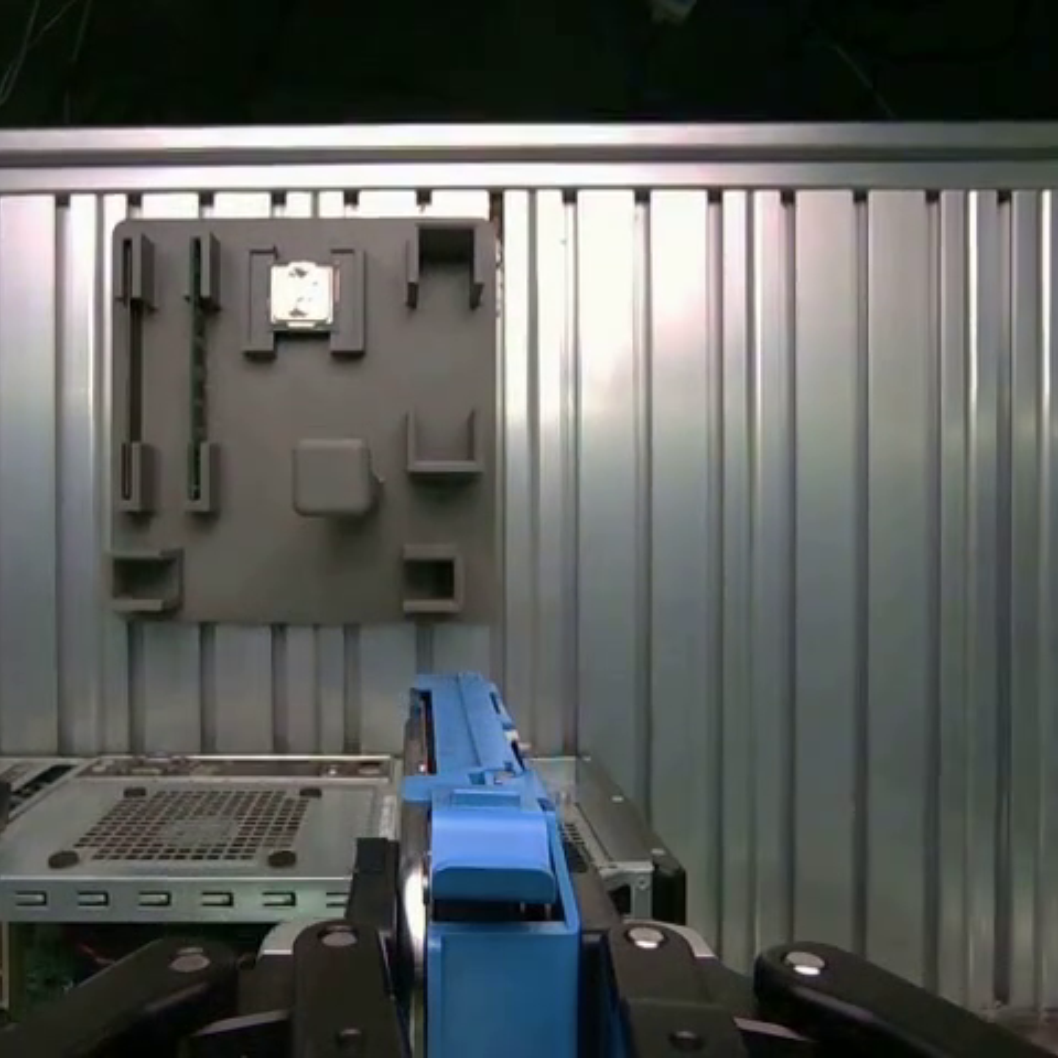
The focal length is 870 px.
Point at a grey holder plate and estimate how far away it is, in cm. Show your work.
Position in the image: (307, 422)
Endpoints: (305, 219), (305, 624)
Apparent size = 624 - 219 = 405 px
Real size: about 21.8 cm
Depth = focal length * real size / apparent size = 870 * 21.8 / 405 = 46.8 cm
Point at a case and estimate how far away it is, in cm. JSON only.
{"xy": [197, 827], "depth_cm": 35.7}
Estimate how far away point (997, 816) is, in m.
0.475
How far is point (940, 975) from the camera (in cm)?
47.6
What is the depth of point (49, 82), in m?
1.302
